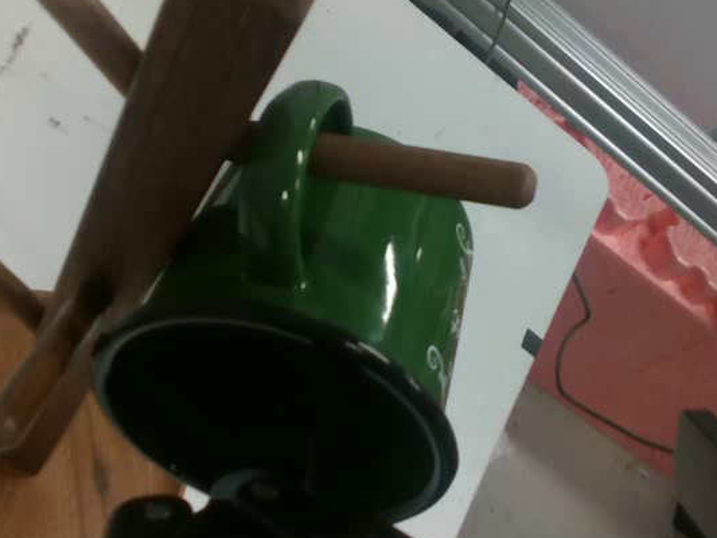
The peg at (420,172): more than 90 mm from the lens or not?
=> Yes.
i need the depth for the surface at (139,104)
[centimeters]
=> Approximately 16.5 cm.
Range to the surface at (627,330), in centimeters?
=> Approximately 117.2 cm.
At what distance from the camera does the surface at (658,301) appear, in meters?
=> Approximately 1.095 m.
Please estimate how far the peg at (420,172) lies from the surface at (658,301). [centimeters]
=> Approximately 101.1 cm.
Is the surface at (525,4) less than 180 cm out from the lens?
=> Yes.
